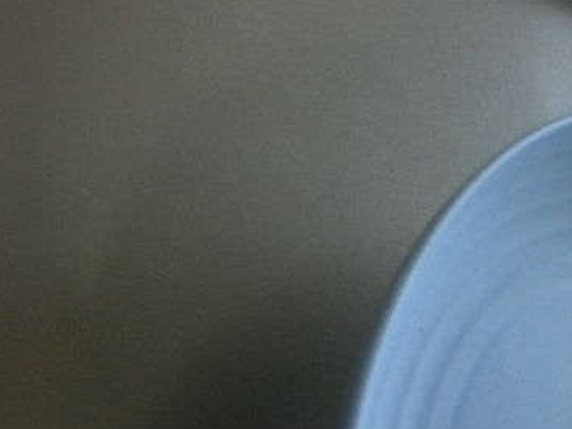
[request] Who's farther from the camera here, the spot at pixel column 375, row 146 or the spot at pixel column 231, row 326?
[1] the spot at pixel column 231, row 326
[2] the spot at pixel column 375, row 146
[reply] 2
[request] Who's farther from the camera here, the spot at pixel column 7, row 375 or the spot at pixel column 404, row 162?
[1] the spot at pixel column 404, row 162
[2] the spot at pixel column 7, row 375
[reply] 1
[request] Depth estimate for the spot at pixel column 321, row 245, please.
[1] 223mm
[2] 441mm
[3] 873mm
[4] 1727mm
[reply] 1
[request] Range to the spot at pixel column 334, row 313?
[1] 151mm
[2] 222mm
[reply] 2
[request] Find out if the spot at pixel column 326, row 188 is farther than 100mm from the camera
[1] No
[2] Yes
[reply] 2
